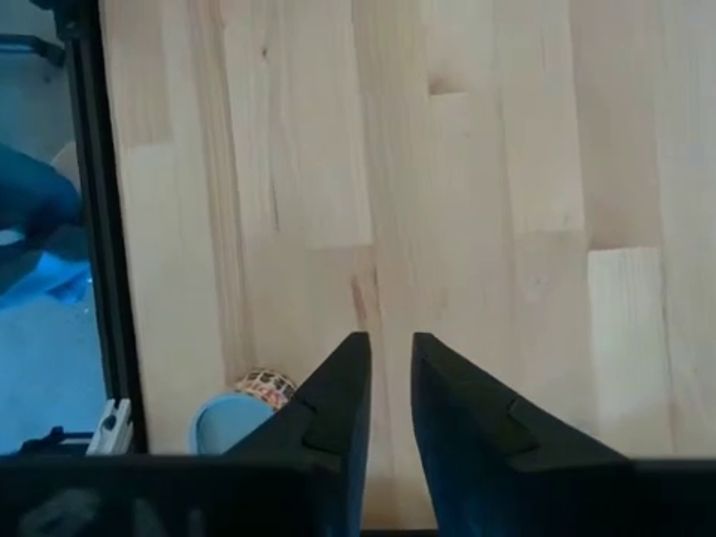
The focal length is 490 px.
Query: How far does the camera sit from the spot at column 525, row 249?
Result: Roughly 32.6 cm.
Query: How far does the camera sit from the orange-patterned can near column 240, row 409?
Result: Roughly 29.7 cm.
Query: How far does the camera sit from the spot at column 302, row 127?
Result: Roughly 33.9 cm.
